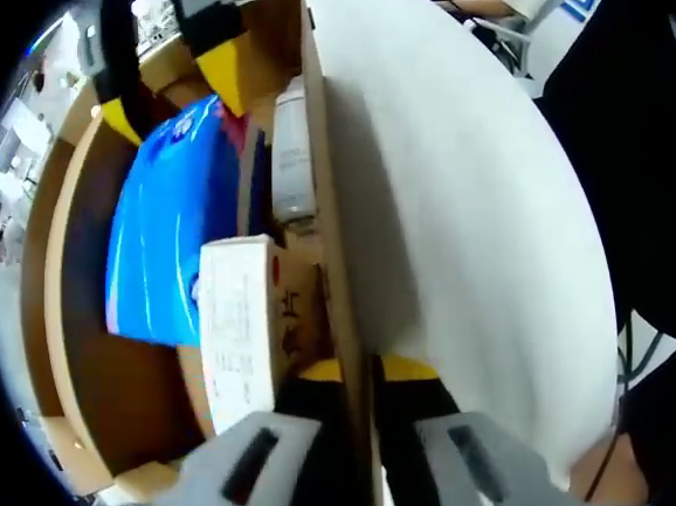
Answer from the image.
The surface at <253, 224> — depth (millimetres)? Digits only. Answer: 127
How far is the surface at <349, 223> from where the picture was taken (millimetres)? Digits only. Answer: 147
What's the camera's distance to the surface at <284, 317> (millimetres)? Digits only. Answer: 86
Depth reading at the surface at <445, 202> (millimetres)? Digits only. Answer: 142
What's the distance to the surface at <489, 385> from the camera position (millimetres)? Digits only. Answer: 115
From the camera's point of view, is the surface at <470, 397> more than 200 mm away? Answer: Nope
